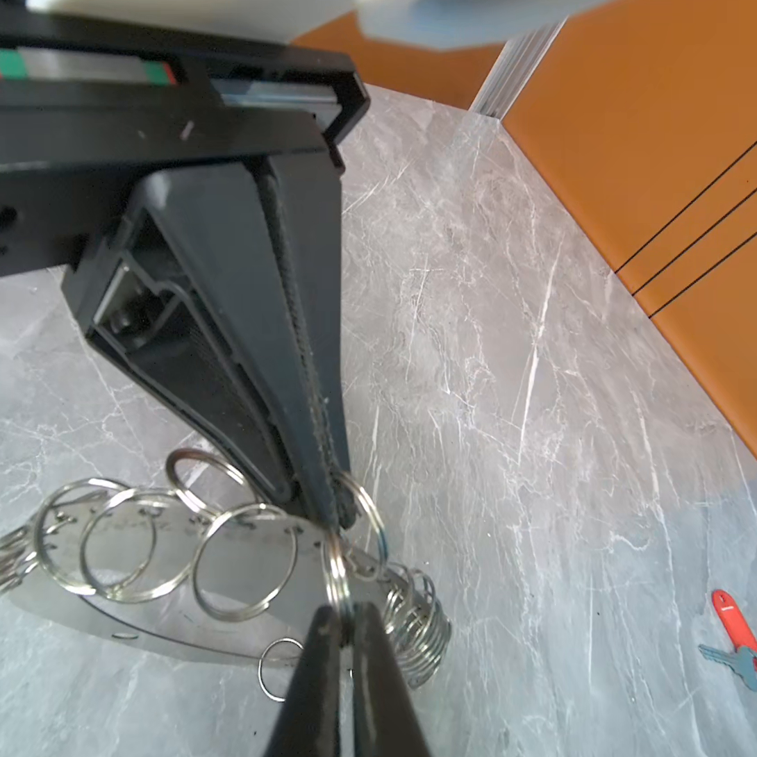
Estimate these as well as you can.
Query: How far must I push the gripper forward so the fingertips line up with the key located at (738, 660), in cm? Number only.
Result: 13.4
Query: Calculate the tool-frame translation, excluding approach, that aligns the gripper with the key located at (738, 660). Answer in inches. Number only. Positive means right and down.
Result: 10.7, 9.0
